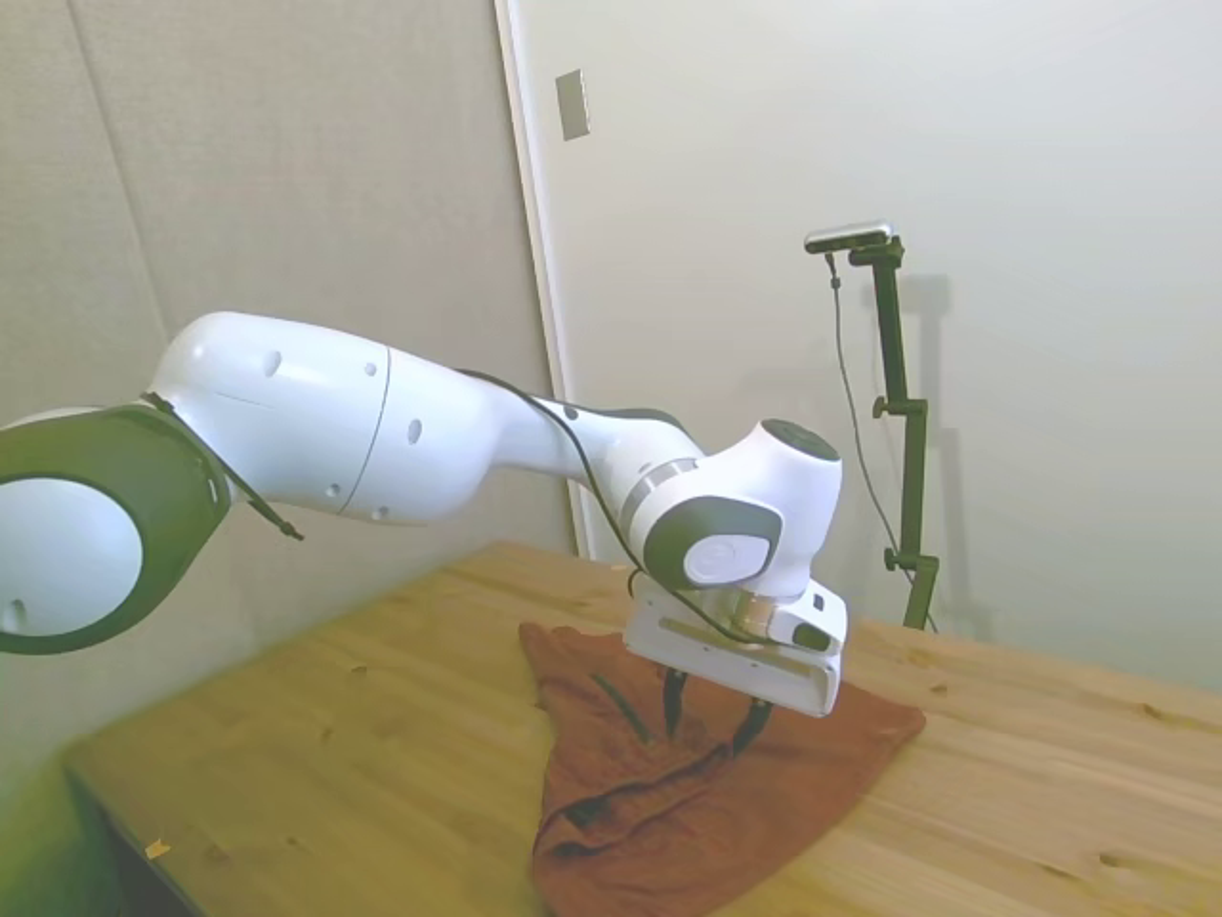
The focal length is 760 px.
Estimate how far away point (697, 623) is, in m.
0.678
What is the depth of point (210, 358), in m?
0.397
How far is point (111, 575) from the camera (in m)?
0.333
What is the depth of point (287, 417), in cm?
40.8
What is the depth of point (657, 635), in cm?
69.7
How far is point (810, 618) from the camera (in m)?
0.633
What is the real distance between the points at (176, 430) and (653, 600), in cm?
42.6
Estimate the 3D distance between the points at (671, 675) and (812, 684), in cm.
13.1
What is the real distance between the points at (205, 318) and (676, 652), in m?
0.472
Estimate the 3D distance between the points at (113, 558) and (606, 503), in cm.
36.6
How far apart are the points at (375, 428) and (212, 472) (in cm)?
9.0
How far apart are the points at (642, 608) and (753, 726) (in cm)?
15.6
